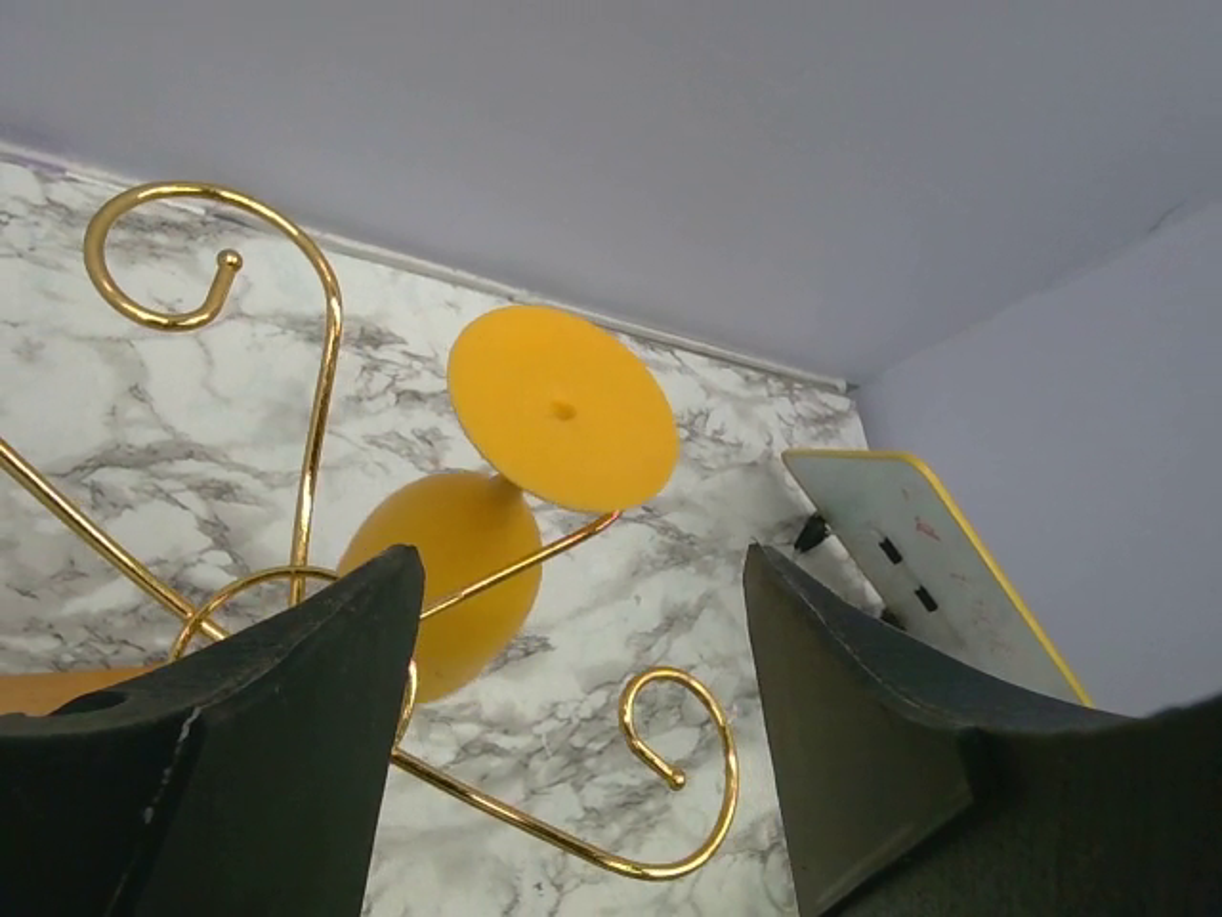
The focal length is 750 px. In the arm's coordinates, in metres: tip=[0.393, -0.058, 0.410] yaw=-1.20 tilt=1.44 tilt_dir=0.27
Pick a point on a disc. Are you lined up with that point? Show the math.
Disc: pixel (554, 400)
Spot straight below the gripper: (188, 782)
Error right in the picture ≈ 0.014 m
Error up in the picture ≈ 0.067 m
Picture right, in the arm's axes = (cos(yaw), sin(yaw)) = (cos(-1.20), sin(-1.20)) = (0.362, -0.932)
Picture up, in the arm's axes = (-sin(yaw), cos(yaw)) = (0.932, 0.362)
Move = error right × picture right + error up × picture up = 0.014 × (0.362, -0.932) + 0.067 × (0.932, 0.362) = (0.068, 0.011) m
Target = tip + move = (0.393, -0.058) + (0.068, 0.011) = (0.461, -0.047) m
Distance to move = √(0.068² + 0.011²) = 0.069 m
Lined up (within 0.02 m)? 0.069 ≥ 0.02, so no
